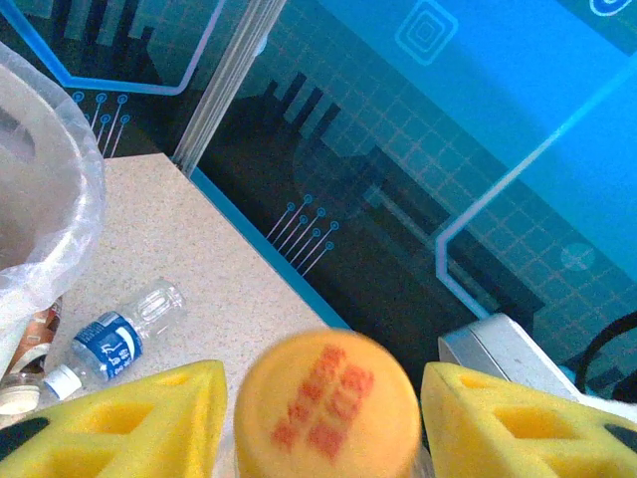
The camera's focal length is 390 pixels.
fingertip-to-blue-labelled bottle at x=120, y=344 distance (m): 0.399
